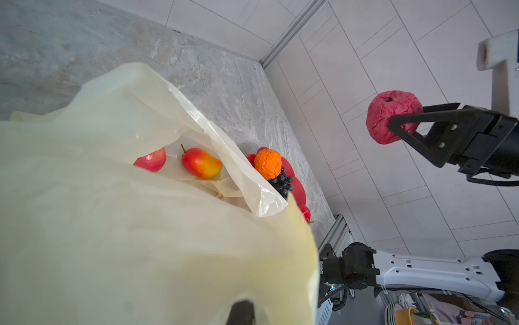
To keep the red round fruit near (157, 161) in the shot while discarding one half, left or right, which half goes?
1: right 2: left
1: right
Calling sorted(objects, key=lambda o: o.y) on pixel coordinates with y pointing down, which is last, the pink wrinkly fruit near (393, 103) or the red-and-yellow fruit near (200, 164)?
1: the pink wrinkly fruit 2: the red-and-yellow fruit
2: the red-and-yellow fruit
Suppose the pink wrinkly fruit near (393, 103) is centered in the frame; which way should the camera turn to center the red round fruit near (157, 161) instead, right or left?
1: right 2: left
2: left
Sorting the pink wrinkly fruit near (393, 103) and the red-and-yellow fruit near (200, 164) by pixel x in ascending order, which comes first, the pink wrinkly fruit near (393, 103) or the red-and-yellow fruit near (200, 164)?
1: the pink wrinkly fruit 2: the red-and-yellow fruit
2: the red-and-yellow fruit
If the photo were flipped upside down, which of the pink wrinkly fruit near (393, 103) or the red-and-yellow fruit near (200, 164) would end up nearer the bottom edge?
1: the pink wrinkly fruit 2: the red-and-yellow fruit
1: the pink wrinkly fruit
